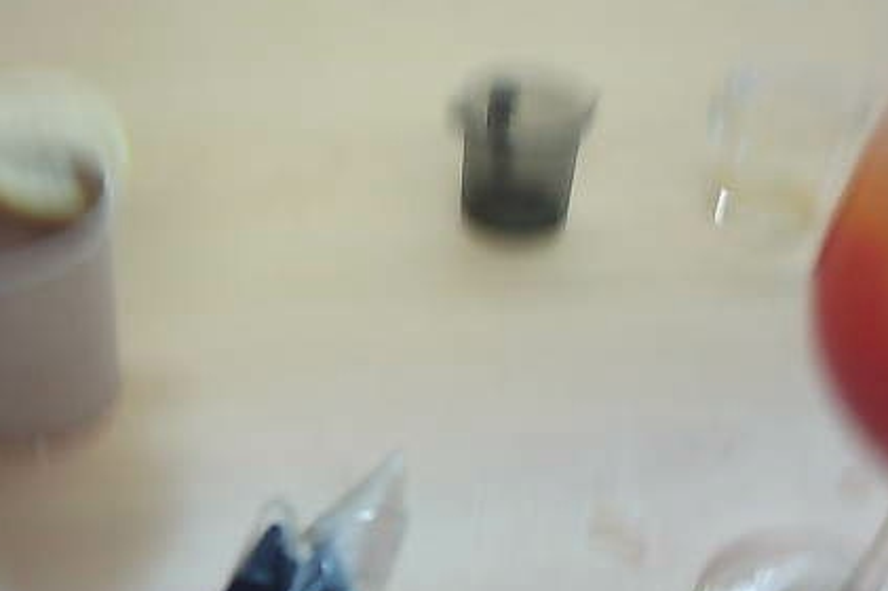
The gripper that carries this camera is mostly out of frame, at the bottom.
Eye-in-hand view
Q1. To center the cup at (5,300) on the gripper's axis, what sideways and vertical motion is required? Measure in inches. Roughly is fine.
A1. The gripper should go 4 inches to the left and 3 inches down.

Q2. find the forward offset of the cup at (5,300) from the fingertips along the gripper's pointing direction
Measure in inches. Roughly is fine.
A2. 6 inches in the pointing direction.

